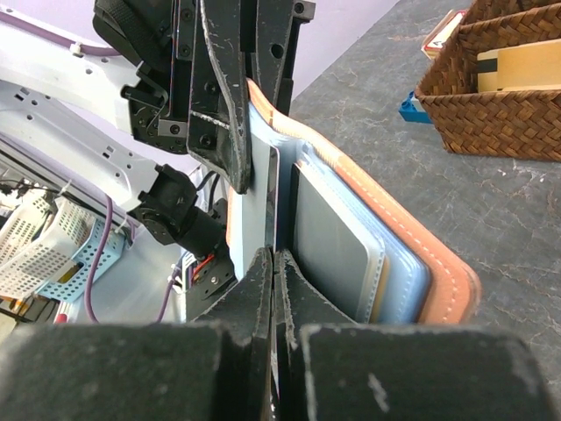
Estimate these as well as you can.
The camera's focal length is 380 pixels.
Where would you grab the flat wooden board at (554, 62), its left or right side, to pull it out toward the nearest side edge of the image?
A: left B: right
B: right
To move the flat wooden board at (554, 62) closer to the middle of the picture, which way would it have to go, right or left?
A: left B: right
A: left
